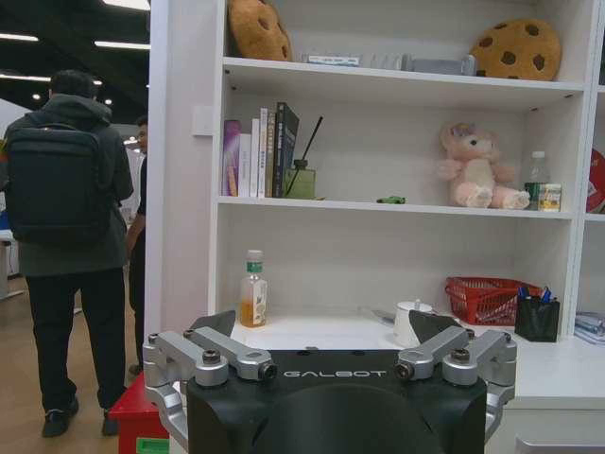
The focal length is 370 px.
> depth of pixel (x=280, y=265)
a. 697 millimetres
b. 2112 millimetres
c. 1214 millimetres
c
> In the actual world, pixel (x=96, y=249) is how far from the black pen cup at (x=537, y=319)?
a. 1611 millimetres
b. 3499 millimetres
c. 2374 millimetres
a
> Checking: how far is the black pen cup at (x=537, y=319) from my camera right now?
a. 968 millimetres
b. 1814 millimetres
a
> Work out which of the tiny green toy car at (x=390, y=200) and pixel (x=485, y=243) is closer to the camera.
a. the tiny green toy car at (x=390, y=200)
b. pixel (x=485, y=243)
a
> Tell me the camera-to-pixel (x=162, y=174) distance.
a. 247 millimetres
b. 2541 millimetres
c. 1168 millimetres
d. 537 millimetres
c
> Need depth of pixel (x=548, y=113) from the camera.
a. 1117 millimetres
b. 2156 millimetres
a
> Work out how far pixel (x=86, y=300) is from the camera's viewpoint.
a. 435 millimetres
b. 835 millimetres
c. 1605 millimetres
c
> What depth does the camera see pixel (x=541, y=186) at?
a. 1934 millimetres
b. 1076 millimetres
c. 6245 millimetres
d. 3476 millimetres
b
